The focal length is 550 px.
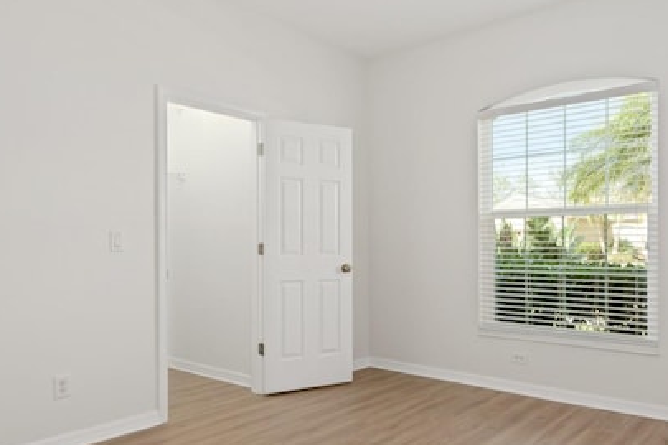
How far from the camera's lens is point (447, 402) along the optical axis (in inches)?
156

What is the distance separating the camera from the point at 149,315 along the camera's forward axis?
3790 millimetres

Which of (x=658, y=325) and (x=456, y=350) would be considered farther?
(x=456, y=350)

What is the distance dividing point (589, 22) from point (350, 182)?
88.8 inches

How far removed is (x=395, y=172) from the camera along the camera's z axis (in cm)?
517

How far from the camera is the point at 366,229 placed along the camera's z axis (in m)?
5.36

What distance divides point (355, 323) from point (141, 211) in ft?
7.50

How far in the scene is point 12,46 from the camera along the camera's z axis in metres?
3.27

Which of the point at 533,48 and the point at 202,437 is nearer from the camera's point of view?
the point at 202,437

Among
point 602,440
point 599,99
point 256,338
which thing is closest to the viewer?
point 602,440

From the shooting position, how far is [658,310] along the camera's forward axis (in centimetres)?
345

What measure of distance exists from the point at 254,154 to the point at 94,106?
1288mm

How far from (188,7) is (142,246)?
1.70 metres

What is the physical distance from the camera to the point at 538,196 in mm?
4150

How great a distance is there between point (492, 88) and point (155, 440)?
11.7 feet

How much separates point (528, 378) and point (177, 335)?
3.33 meters

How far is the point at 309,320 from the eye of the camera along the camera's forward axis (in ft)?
15.0

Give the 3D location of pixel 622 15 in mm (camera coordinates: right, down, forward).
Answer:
(2026, -1451, 3713)

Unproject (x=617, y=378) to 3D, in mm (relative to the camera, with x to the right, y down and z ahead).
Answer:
(1998, 1098, 3611)

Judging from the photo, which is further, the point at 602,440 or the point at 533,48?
the point at 533,48

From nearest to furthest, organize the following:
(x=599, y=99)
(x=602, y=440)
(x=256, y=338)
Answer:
(x=602, y=440)
(x=599, y=99)
(x=256, y=338)

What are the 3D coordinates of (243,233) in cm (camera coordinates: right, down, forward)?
(-75, 10, 483)

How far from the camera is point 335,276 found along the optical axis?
4746 millimetres
